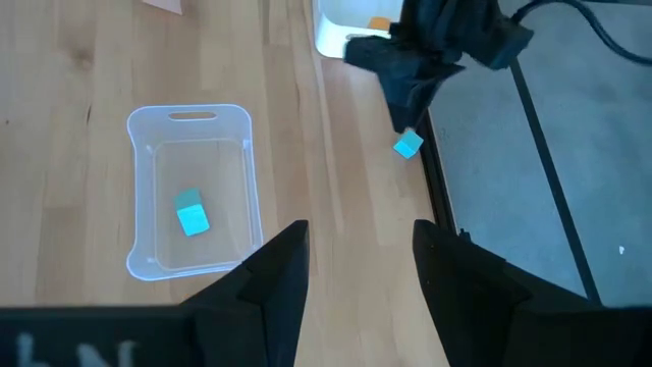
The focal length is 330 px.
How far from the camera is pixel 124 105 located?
45.0 centimetres

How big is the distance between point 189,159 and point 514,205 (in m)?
1.572

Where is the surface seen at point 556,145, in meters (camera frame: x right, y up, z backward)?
(1.265, 0.197, -1.784)

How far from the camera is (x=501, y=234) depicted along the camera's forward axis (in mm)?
1505

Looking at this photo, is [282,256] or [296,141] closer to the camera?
[282,256]

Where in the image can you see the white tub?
[350,24]

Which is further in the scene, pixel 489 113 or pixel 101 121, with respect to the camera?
pixel 489 113

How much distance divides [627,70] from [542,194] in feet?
4.104

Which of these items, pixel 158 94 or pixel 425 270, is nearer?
pixel 425 270

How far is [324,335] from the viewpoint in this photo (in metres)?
0.432

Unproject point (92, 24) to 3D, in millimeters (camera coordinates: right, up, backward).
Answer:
(-338, 226, -470)

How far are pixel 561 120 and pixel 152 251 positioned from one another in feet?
7.082

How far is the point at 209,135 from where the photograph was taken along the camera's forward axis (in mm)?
457

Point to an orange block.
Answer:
(379, 23)

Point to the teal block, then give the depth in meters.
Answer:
[409,145], 0.527 meters

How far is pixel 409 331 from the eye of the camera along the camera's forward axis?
1.511 feet

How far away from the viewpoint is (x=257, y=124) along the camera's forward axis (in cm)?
48.9

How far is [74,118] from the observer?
1.410ft

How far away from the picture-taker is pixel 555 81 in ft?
6.304

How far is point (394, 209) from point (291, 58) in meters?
0.292
